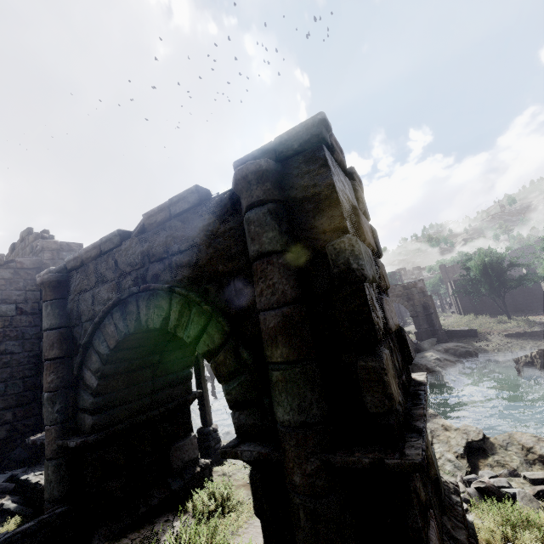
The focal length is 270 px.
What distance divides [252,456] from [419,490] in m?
1.82

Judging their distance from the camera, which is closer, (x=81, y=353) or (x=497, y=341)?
(x=81, y=353)

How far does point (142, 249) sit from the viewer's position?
489 cm

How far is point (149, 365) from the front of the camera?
20.3ft

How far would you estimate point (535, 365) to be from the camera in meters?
17.7

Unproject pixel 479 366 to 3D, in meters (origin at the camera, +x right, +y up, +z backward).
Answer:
(16.09, -7.34, -21.06)

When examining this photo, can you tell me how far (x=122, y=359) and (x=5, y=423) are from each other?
6543 millimetres

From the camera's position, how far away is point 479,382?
19359mm

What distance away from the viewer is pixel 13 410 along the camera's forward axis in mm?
8531

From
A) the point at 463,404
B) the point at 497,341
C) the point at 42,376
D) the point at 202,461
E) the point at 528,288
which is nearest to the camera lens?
the point at 202,461

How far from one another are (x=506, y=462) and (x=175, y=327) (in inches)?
409

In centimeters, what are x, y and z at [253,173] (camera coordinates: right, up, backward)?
(-23, 121, -336)

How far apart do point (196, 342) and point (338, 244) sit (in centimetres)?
251

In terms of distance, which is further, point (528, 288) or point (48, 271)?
point (528, 288)

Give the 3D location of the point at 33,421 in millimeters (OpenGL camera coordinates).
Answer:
(-7738, -4842, -8828)

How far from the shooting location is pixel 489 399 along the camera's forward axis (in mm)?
17000

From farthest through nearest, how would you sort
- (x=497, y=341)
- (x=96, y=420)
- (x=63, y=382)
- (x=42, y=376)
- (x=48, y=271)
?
(x=497, y=341)
(x=42, y=376)
(x=48, y=271)
(x=63, y=382)
(x=96, y=420)

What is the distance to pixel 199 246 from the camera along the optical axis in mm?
4207

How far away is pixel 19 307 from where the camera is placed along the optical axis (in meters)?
9.26

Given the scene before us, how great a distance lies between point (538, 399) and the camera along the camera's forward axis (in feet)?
52.4

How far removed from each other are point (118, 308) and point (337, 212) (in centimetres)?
436

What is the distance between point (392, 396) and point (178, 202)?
4.03 metres

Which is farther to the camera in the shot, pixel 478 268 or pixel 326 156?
pixel 478 268
